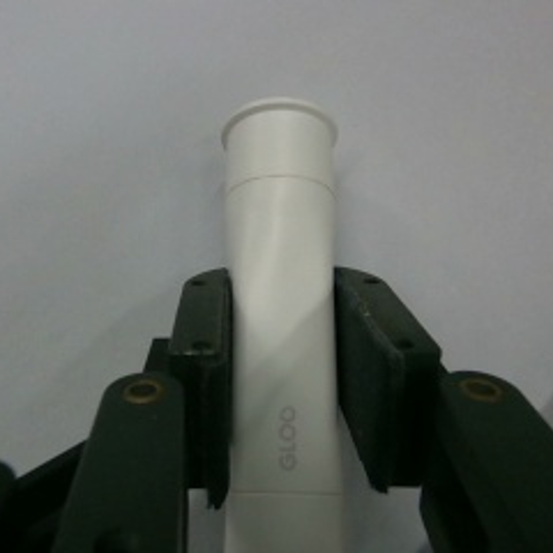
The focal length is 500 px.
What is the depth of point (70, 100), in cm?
13.9
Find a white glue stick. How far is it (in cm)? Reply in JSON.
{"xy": [282, 266], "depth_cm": 8.2}
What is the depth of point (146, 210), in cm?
12.6
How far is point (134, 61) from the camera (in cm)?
14.4
